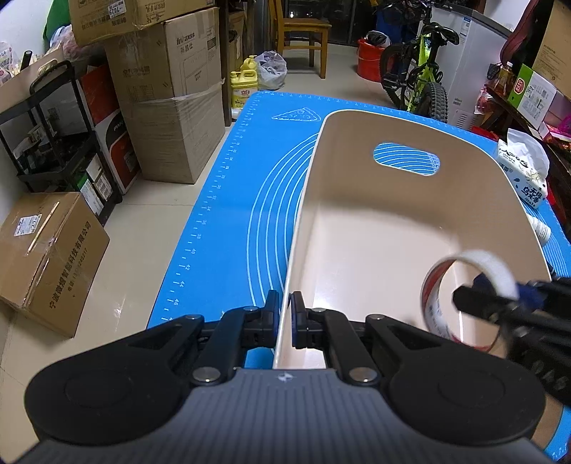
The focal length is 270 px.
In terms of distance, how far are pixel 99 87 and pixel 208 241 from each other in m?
0.805

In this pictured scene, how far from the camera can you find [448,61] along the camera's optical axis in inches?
40.94

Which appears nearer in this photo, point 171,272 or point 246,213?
point 171,272

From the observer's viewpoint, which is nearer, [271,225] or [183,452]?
[183,452]

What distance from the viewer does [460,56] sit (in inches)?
36.25

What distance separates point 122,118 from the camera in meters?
0.788

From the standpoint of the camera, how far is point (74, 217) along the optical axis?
0.603 meters

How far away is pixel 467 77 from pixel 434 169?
1186 millimetres

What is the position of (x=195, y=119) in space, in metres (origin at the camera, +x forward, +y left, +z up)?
(0.856, 0.325, 0.408)

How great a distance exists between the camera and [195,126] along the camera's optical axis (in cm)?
87.4

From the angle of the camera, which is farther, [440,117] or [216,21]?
[216,21]

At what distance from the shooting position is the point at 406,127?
241 mm

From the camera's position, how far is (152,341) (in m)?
0.072

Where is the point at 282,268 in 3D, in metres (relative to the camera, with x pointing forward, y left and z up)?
(0.263, 0.003, -0.035)

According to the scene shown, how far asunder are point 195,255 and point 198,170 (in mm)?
819

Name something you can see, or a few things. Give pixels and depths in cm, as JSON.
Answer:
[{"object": "blue mat", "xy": [228, 200], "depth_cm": 31.5}]

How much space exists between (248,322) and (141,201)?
100.7 cm

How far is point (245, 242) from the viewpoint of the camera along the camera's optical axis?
27.9 centimetres
